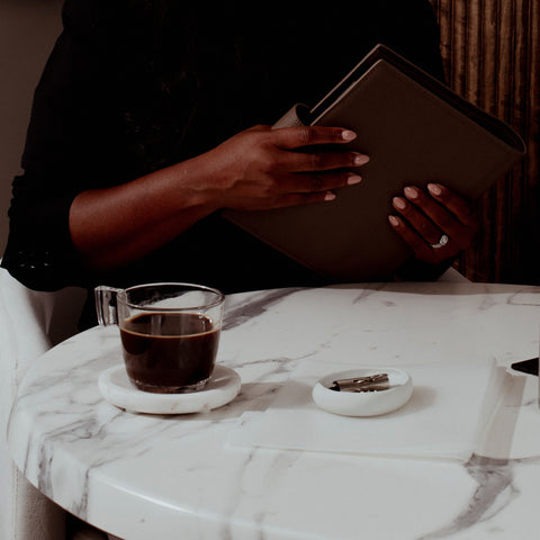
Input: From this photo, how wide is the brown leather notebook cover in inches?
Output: That'd be about 7.4 inches.
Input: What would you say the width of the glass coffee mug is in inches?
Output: roughly 4.3 inches
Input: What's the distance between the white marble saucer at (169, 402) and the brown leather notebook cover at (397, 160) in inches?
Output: Best guess: 17.7 inches.
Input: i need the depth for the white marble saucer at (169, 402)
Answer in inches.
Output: The white marble saucer at (169, 402) sits about 35.5 inches away.
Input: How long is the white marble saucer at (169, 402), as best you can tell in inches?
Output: I make the white marble saucer at (169, 402) about 4.2 inches.
